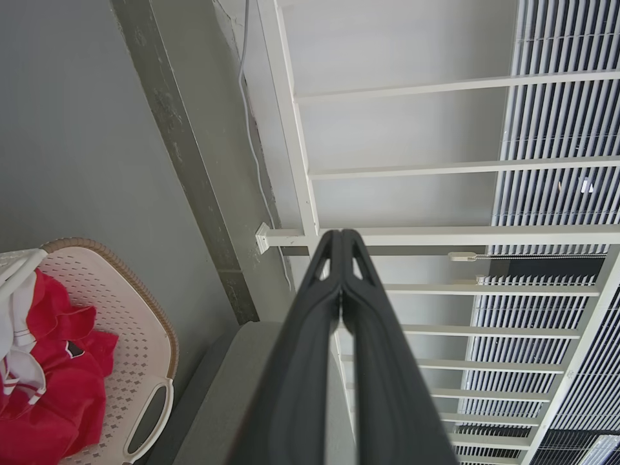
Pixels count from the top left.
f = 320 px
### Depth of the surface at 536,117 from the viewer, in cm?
65.8 cm.

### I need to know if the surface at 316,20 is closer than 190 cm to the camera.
Yes.

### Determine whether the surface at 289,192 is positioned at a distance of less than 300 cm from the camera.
Yes.

